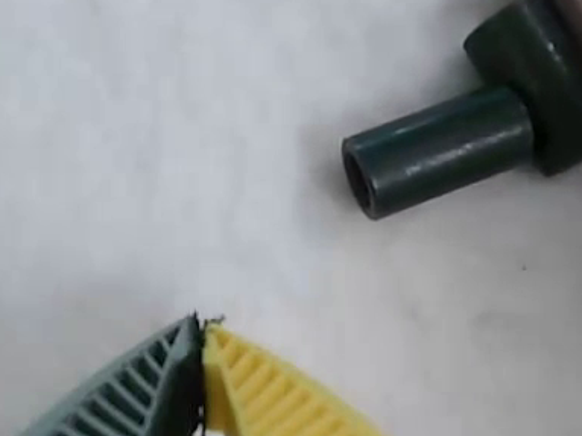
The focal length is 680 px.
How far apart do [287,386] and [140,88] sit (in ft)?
0.284

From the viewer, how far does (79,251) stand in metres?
0.159

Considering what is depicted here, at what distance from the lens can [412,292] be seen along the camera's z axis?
0.520ft

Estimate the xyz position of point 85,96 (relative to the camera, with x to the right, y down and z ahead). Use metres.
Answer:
(-0.050, -0.030, 0.166)

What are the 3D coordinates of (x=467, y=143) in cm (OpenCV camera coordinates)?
(3.8, -1.6, 15.1)

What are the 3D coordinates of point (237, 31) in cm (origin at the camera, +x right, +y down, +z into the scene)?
(-1.3, -4.6, 17.0)

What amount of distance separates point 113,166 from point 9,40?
0.141ft

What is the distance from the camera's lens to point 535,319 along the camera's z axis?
0.159m

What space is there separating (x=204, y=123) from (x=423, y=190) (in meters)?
0.054

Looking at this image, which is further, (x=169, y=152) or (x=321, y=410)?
(x=169, y=152)

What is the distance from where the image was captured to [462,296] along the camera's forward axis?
158mm

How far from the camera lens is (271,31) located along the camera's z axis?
17.0cm

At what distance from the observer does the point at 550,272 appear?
16.1 cm

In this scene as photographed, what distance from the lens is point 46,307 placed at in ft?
0.516

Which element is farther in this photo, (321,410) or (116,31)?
(116,31)

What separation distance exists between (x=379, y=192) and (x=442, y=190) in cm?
1.6

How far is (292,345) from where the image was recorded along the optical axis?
0.159 m

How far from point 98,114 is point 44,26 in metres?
0.028

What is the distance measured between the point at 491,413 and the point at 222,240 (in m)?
0.072

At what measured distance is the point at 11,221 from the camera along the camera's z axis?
0.524 feet

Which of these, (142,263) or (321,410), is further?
(142,263)
